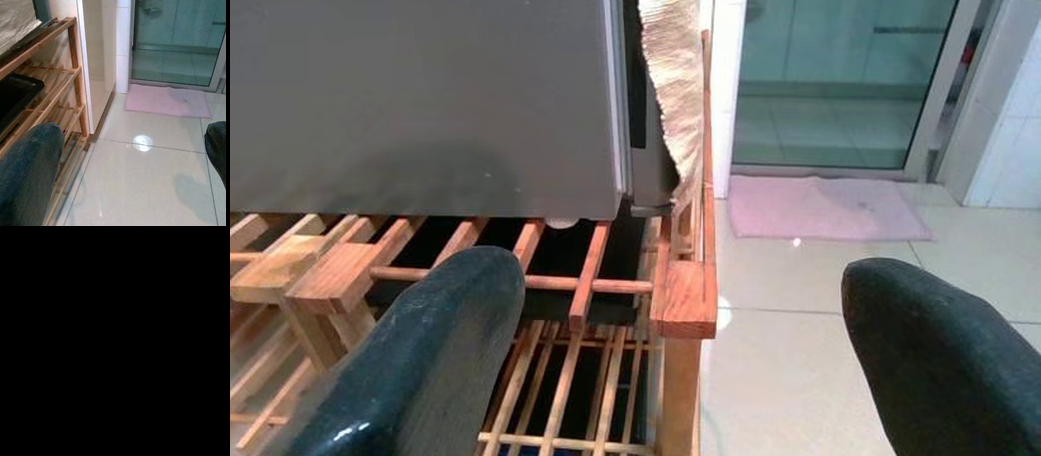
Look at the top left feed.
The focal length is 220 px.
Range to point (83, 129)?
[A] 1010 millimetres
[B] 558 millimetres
A
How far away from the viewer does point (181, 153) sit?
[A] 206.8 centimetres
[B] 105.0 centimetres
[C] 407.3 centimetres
B
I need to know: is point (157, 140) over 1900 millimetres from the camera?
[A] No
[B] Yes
A
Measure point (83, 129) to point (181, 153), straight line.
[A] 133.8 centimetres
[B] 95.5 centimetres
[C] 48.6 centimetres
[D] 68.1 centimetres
C
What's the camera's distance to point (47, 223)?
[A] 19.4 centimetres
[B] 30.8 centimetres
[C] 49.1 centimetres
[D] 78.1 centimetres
D
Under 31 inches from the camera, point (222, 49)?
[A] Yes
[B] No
B
